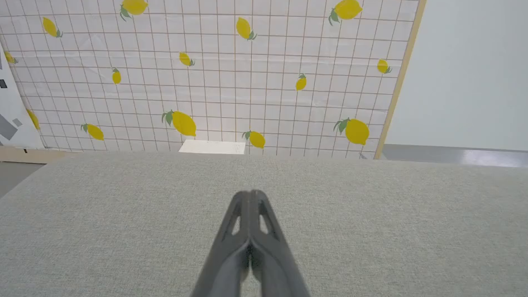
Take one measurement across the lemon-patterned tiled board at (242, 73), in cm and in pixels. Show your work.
Physical size ~ 125.4 cm
Edge pixels: (13, 73), (399, 73)
Size in pixels = 399 - 13 = 386 px
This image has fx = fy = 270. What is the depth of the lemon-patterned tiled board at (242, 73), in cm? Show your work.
Distance = focal length * physical size / size in pixels = 270 * 125.4 / 386 = 87.7 cm
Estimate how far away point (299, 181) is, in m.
0.37
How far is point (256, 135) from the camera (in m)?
0.95
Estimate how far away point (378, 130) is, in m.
0.90
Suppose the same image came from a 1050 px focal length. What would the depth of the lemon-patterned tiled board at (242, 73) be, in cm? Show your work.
Distance = focal length * physical size / size in pixels = 1050 * 125.4 / 386 = 341.1 cm
